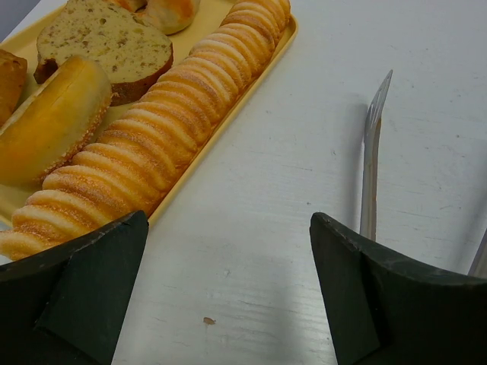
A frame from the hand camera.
> So if the tray seen at column 183, row 184 were to go to where the brown slice seen at column 98, row 42 is, what's that move in the camera's left/right, up/down and forward/back? (Unit: centimeters) Round it. Count right and down and forward as positive. Answer in JSON.
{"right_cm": -8, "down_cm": -12, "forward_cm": 3}
> Which way, left or right, should the tray seen at column 183, row 184 be dragged across the image to reach the bagel? Answer in JSON.
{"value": "left"}
> Looking through the camera, how would the bagel seen at column 46, row 122 have to move, left/right, up/down and forward/back, to end up at the long ridged loaf seen at column 144, row 144? (Unit: centimeters) Round it. Positive means right and down and forward. Answer in JSON.
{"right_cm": 5, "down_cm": 1, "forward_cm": 2}
